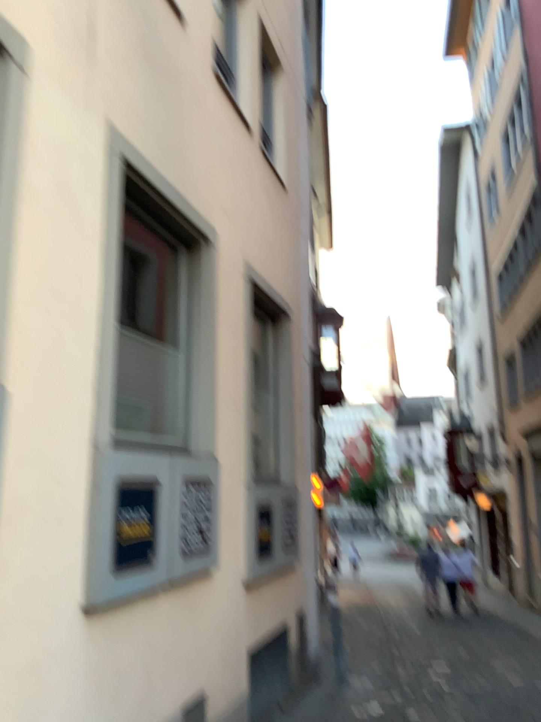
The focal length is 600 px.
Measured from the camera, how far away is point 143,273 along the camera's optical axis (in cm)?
391

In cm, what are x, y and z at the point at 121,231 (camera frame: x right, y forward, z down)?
(-93, 373, -76)

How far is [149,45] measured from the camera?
12.2ft

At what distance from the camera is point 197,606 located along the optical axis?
3.79m

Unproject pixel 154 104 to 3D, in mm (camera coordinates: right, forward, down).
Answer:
(-712, 3715, -1547)

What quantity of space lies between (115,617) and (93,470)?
0.75 metres

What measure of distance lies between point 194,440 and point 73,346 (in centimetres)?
148

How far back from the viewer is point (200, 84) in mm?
4496

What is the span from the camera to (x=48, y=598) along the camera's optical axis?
2.46 metres

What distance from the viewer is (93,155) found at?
300 cm

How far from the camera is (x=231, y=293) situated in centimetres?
469

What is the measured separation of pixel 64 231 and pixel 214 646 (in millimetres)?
2886

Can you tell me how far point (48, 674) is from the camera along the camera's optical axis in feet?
7.97

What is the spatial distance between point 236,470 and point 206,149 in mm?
2434

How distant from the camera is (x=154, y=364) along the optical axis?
155 inches

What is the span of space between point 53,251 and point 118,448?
1.02 m

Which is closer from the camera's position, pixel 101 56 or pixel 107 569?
pixel 107 569

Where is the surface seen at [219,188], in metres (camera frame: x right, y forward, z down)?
(-0.38, 4.64, -1.27)

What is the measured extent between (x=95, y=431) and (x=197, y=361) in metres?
1.41
